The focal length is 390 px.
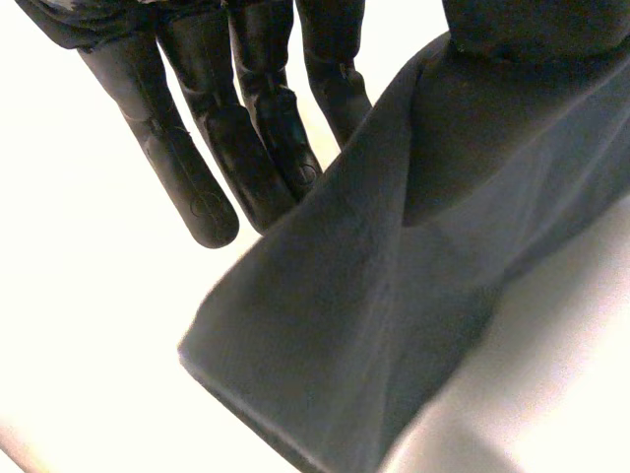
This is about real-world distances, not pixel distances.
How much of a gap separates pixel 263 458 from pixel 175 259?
0.960 ft

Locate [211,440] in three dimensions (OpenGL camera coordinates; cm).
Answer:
(-15.2, -29.2, -55.8)

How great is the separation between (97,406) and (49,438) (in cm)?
7.1

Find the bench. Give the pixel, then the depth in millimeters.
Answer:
[80, 345], 534 millimeters

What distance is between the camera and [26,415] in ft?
1.707

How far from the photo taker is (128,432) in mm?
549

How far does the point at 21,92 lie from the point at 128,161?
159mm

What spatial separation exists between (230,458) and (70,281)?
1.057 ft

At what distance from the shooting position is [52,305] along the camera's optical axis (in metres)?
0.527

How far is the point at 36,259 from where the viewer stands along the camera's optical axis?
1.712ft

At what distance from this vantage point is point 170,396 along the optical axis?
56.1 cm

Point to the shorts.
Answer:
[394, 297]

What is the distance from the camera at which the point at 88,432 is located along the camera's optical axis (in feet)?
1.764

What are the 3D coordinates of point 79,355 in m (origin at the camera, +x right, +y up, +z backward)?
(-0.330, -0.161, -0.534)

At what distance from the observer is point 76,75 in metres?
0.530

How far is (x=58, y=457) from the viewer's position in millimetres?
530
